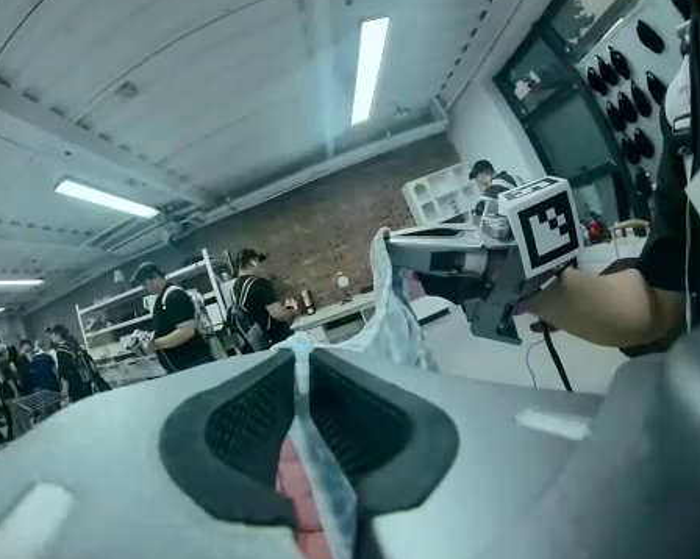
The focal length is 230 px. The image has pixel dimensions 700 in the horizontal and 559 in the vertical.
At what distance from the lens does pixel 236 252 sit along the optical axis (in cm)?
317.2

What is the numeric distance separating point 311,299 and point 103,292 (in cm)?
354.3

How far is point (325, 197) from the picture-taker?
3216 millimetres

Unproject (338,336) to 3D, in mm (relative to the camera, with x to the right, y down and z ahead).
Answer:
(-147, 784, 3277)

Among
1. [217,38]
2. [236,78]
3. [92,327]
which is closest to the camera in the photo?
[217,38]

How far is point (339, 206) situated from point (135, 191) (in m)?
2.687

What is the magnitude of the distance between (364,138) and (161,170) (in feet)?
8.991

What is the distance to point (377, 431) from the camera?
78mm

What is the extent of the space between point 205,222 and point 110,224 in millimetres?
1411

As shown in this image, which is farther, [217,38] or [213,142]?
[213,142]

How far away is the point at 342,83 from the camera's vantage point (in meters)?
1.802

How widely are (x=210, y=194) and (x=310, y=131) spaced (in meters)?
1.739

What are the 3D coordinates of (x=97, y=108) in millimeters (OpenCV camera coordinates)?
(-1674, -1108, 734)

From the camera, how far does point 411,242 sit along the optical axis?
9.04 inches

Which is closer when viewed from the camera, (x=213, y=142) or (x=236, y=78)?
(x=236, y=78)

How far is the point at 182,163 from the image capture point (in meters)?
1.875

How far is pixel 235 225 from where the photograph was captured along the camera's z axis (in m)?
3.130

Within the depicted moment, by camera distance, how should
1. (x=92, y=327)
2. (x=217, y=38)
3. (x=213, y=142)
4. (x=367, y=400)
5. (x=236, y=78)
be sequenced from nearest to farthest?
1. (x=367, y=400)
2. (x=217, y=38)
3. (x=236, y=78)
4. (x=213, y=142)
5. (x=92, y=327)

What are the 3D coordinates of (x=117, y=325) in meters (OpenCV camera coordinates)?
(-3.254, 0.858, 2.429)

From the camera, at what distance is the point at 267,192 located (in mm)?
2852

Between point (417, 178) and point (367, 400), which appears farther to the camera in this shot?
point (417, 178)

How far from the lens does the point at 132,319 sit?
250.4cm

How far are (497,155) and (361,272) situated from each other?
236.4 centimetres
